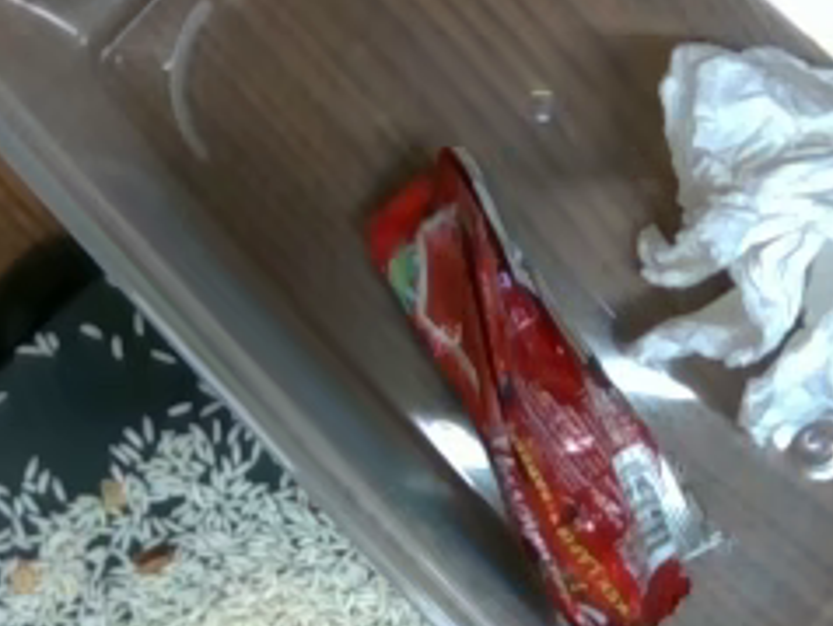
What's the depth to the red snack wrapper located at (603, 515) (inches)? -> The red snack wrapper located at (603, 515) sits about 11.2 inches away.
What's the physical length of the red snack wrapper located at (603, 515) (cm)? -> My estimate is 12.7 centimetres.
